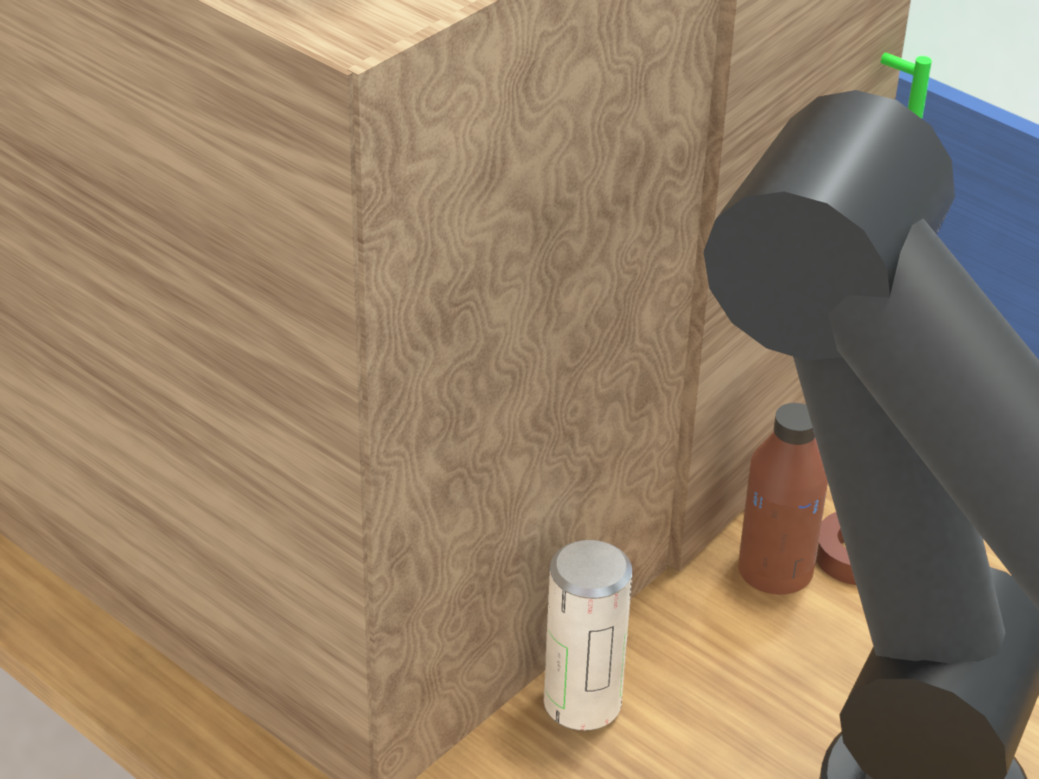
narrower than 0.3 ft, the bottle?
Yes

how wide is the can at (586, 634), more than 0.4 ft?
No

